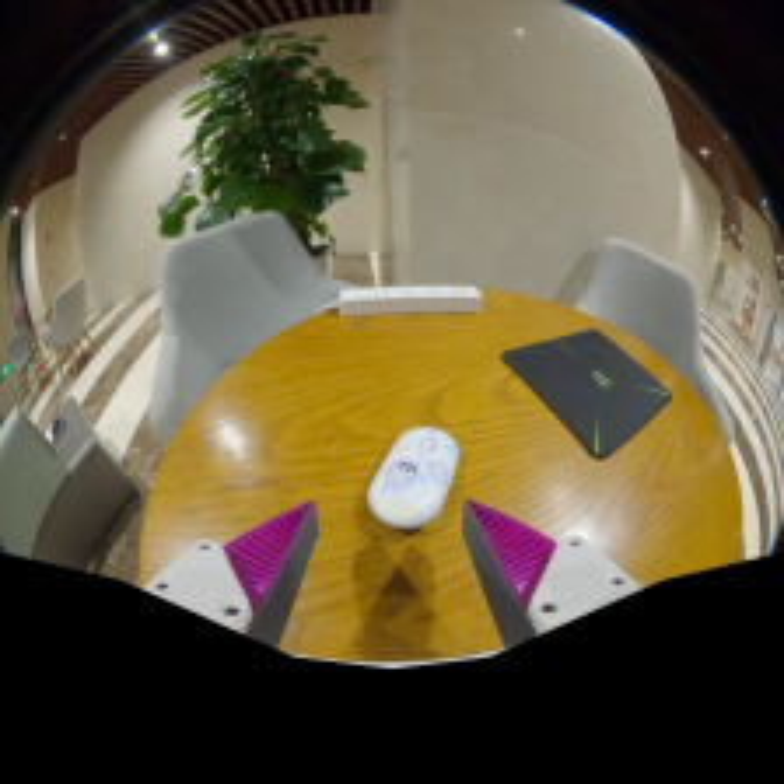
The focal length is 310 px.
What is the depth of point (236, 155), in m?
0.85
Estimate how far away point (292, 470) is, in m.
0.27
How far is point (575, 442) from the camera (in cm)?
28.4
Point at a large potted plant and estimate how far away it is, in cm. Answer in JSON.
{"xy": [239, 155], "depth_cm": 86.7}
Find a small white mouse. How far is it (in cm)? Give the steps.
Location: (411, 484)
Edges: (385, 463), (445, 492)
Size in pixels = sqrt((445 - 385)^2 + (492 - 463)^2) = 67 px
Physical size ≈ 5.5 cm
Distance from the camera = focal length * physical size / size in pixels = 310 * 5.5 / 67 = 25.4 cm
